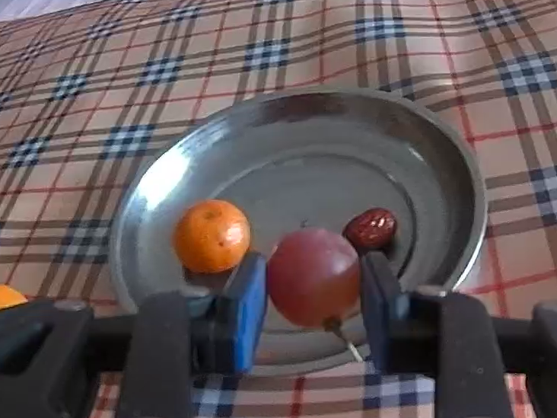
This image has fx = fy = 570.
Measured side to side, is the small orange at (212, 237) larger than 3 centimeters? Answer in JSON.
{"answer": true}

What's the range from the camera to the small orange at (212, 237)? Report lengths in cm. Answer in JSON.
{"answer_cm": 29.6}

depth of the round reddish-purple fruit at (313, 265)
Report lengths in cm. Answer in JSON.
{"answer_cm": 13.1}

